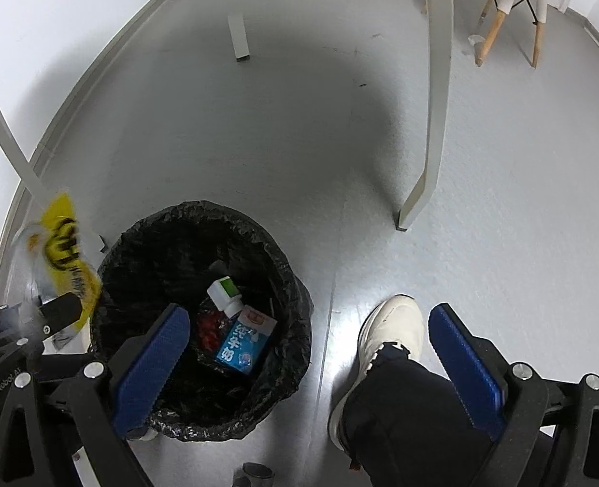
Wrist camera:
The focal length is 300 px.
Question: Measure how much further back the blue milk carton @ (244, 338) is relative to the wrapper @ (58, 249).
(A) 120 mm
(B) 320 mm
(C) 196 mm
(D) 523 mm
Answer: B

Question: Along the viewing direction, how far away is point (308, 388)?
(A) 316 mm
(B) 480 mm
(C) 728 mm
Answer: B

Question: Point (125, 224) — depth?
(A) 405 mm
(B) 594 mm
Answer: B

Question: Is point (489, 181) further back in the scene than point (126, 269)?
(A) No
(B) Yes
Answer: B

